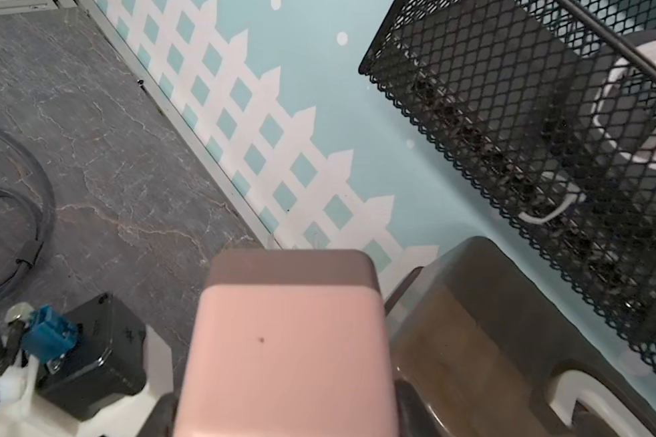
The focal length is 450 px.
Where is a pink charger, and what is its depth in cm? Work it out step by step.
Pixel: (286, 405)
Endpoints: (184, 381), (392, 381)
Apparent size = 392 - 184 = 208 px
True size ~ 3.9 cm
Distance = focal length * true size / apparent size = 450 * 3.9 / 208 = 8.4 cm
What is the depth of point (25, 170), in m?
0.47
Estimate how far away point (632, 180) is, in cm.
16.7
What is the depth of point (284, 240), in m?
0.57
